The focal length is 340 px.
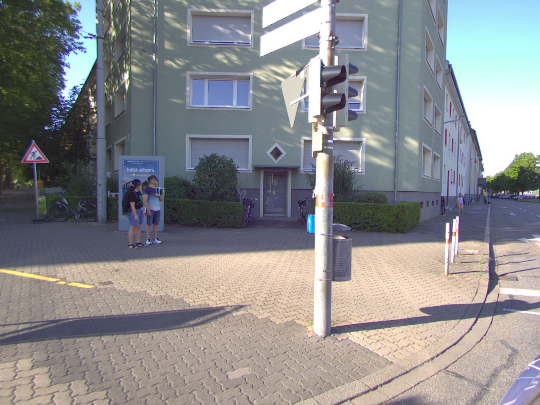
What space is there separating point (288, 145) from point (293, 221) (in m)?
3.68

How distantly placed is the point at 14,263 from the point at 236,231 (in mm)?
6423

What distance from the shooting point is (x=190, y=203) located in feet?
41.5

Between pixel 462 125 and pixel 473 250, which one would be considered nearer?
pixel 473 250

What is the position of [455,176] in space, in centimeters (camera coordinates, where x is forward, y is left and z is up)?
(3394, -1877, 256)

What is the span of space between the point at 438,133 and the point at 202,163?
15967mm

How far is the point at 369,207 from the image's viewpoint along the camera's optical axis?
12.7 meters

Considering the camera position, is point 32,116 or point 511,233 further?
point 32,116

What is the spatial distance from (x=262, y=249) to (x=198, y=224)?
5253 mm

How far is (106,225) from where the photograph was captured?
39.3 feet

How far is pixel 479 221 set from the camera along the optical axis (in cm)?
1898

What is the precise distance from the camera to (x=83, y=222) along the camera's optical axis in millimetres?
12382

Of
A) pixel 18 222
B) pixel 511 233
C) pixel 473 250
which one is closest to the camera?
pixel 473 250

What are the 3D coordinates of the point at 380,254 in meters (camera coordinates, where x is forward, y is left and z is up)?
(8.24, -2.73, -1.23)

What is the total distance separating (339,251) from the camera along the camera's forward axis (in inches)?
339

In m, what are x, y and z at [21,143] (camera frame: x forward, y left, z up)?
(18.42, 13.66, 3.11)

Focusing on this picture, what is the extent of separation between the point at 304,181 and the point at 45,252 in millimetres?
11288

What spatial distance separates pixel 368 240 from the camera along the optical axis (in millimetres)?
10727

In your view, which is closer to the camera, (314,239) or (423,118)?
(314,239)

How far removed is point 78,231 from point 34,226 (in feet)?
7.32

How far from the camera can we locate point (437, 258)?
8.06 metres

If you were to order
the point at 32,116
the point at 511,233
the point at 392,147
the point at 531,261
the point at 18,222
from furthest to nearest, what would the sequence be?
the point at 32,116 > the point at 392,147 > the point at 511,233 > the point at 18,222 > the point at 531,261

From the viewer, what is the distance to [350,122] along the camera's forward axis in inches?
154
